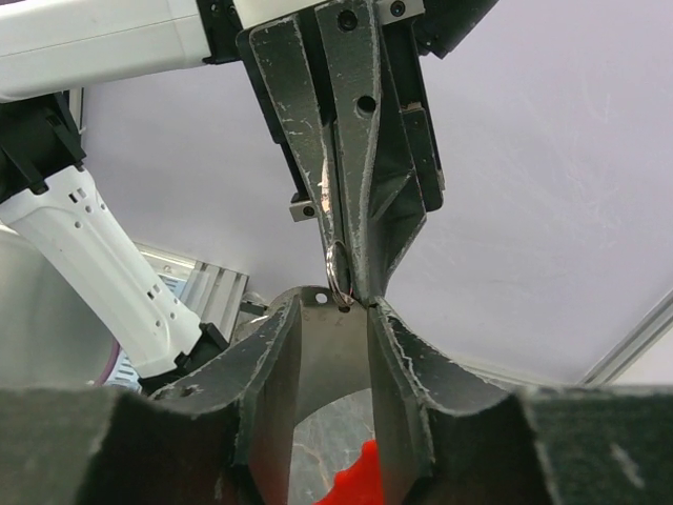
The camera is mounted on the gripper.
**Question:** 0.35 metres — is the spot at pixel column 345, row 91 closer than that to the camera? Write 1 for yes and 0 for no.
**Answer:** 1

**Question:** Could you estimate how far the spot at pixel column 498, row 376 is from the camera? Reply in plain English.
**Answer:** Measured from the camera, the spot at pixel column 498, row 376 is 0.901 metres away.

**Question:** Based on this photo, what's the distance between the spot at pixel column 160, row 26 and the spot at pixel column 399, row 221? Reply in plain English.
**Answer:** The estimated distance from the spot at pixel column 399, row 221 to the spot at pixel column 160, row 26 is 0.189 metres.

